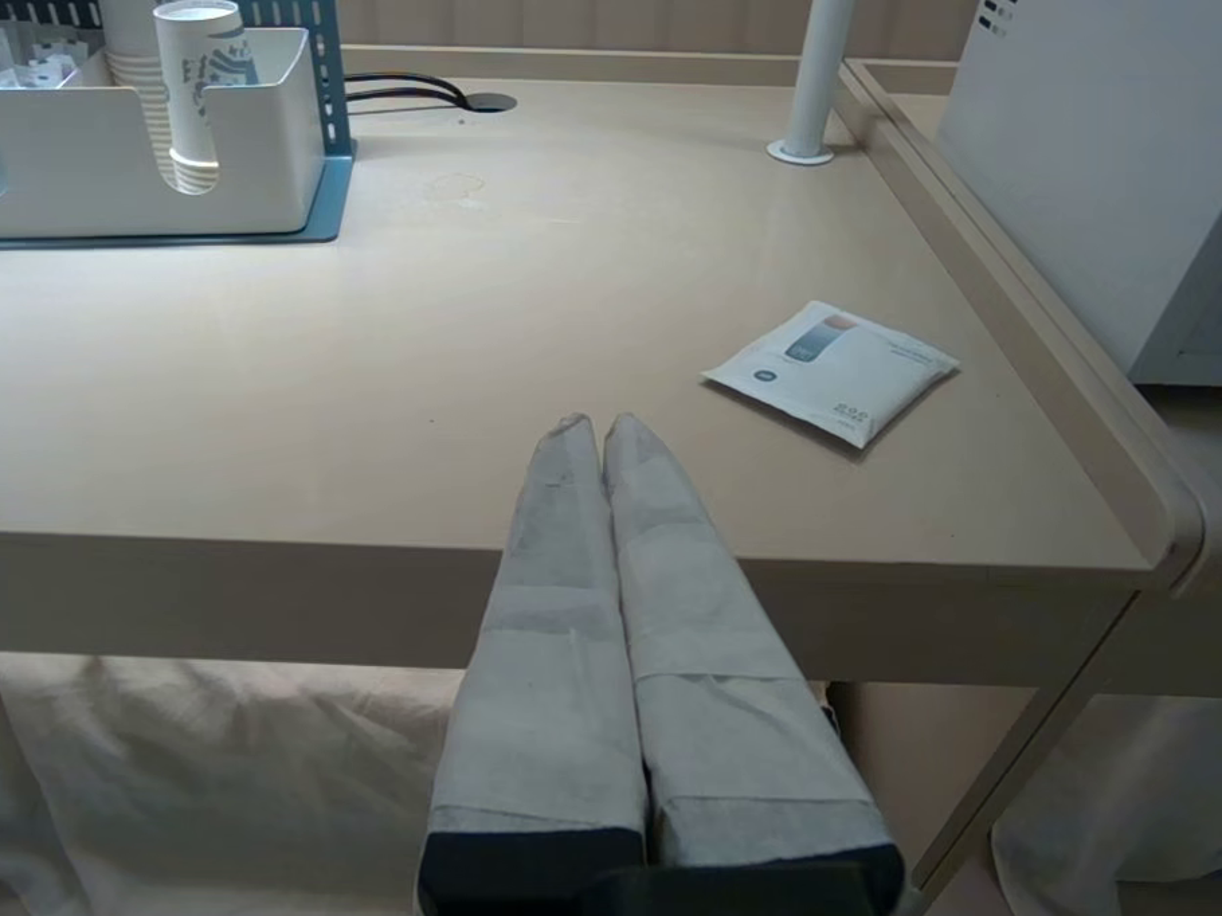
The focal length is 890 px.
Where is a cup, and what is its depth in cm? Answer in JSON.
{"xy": [210, 55], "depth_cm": 56.3}
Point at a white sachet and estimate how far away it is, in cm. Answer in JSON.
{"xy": [837, 371], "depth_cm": 51.1}
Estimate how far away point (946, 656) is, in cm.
44.8
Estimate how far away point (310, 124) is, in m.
0.68
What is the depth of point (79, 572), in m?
0.43
